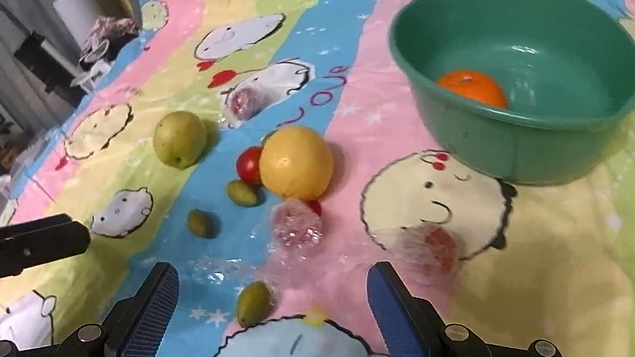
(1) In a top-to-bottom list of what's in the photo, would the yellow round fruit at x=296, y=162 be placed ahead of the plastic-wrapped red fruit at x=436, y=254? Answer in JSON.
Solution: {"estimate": "yes"}
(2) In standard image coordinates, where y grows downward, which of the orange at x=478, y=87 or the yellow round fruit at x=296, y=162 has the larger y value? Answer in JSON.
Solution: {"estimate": "the yellow round fruit"}
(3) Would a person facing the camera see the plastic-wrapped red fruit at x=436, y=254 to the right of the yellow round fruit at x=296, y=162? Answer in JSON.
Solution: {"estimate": "no"}
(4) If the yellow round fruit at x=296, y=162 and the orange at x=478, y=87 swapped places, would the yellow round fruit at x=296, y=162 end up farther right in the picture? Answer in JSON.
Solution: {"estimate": "yes"}
